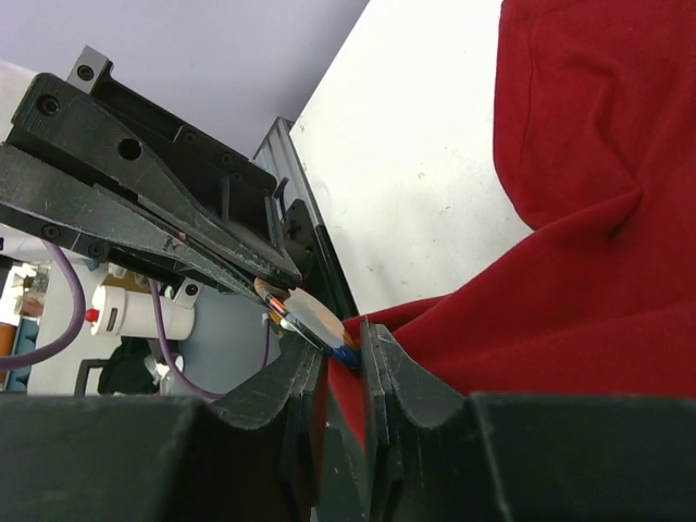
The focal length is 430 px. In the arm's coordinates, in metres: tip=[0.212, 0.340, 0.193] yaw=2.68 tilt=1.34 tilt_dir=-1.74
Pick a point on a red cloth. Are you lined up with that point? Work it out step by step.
Red cloth: at (585, 310)
Spot straight below the gripper: (337, 313)
Error right in the image ~ 0.018 m
Error up in the image ~ 0.021 m
Image right, in the arm's axes = (cos(yaw), sin(yaw)) = (cos(2.68), sin(2.68)) = (-0.895, 0.445)
Image up, in the arm's axes = (-sin(yaw), cos(yaw)) = (-0.445, -0.895)
Move = error right * image right + error up * image up = 0.018 * (-0.895, 0.445) + 0.021 * (-0.445, -0.895) = (-0.025, -0.011) m
Goal = tip + move = (0.212, 0.340) + (-0.025, -0.011) = (0.187, 0.329) m
Length of the move = sqrt((-0.025)**2 + (-0.011)**2) = 0.027 m
Lined up (within 0.02 m)? 0.027 >= 0.02, so no
